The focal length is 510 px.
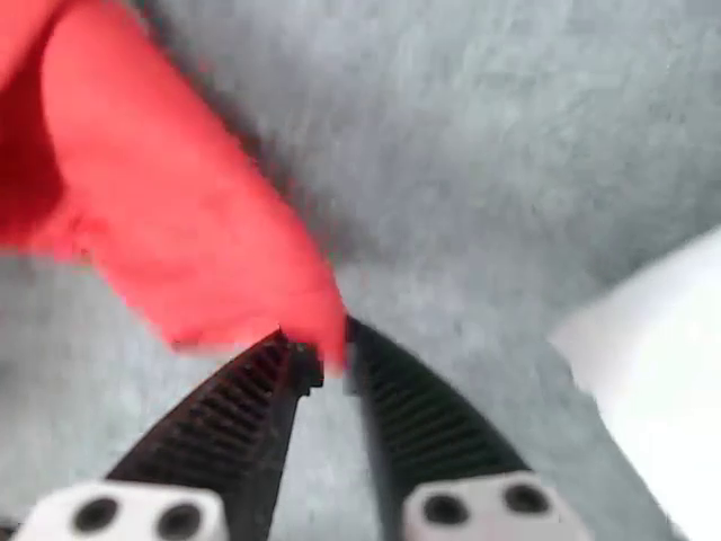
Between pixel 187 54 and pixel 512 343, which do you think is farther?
pixel 512 343

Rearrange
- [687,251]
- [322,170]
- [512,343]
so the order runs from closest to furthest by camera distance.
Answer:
[687,251]
[322,170]
[512,343]

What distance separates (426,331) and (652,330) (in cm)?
6.9

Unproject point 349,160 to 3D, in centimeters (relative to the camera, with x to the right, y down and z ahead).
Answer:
(-0.1, -2.9, 14.2)

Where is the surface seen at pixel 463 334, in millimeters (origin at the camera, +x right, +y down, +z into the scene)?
(36, 23, 168)

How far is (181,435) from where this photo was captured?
3.54 inches

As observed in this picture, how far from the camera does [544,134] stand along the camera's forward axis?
13.7cm

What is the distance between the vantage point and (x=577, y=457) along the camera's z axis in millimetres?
194

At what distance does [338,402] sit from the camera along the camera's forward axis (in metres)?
0.185

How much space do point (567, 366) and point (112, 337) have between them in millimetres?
155

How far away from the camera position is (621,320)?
11.9cm

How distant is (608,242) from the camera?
150 mm

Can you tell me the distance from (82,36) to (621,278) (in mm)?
160

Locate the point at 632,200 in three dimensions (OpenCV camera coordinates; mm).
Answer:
(78, -18, 144)

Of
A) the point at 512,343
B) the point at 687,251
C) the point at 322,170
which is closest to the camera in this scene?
the point at 687,251

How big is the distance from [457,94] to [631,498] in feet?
0.576

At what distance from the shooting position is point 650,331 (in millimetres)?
115

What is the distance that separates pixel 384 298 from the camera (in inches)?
6.43

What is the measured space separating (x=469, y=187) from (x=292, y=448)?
12.1 centimetres

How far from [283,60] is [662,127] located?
0.329 feet

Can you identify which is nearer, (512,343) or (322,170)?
(322,170)

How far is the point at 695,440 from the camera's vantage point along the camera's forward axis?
111 millimetres
